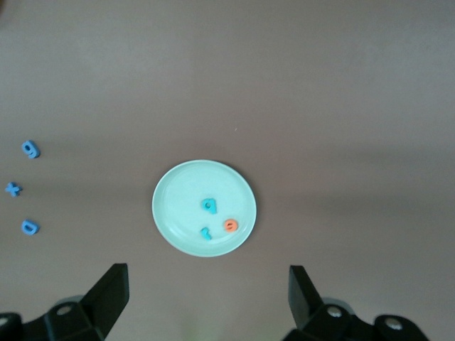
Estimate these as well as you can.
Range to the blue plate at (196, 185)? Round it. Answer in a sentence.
Its depth is about 53cm.
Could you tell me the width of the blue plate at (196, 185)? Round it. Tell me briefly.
Roughly 20cm.
